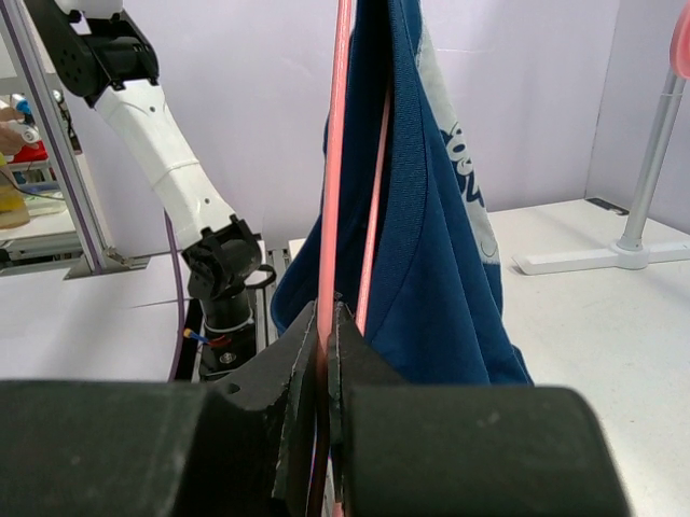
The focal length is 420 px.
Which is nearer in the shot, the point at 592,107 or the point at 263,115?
the point at 263,115

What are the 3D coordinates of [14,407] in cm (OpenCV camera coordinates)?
(-2.8, 1.2, 3.5)

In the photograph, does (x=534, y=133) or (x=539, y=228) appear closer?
(x=539, y=228)

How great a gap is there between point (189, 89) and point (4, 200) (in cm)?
56.7

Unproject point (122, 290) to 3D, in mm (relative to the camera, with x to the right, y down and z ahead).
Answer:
(-381, 43, 718)

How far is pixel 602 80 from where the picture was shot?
33.88 inches

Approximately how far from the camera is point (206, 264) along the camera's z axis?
493 mm

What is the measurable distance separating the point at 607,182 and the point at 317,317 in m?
0.991

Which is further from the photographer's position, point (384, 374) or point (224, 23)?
point (224, 23)

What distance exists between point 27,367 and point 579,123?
42.28 inches

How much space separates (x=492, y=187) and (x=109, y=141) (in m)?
0.761

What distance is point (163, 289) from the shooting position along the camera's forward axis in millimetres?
711

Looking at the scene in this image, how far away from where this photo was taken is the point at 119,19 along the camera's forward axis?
17.92 inches

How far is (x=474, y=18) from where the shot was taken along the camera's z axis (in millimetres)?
766

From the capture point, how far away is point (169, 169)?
1.552ft

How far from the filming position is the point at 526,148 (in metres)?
0.896

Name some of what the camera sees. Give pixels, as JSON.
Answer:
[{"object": "pink wire", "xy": [335, 162]}, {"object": "t-shirt", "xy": [431, 237]}]

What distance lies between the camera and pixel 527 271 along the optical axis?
66.1 cm
